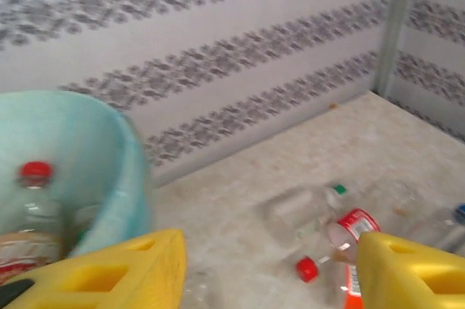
the orange label at (x=23, y=252) relative to the jaws, all three axes please
In cm, please. Digits only. Use signs: + is right and up and forward. -24.7, -19.2, +17.5
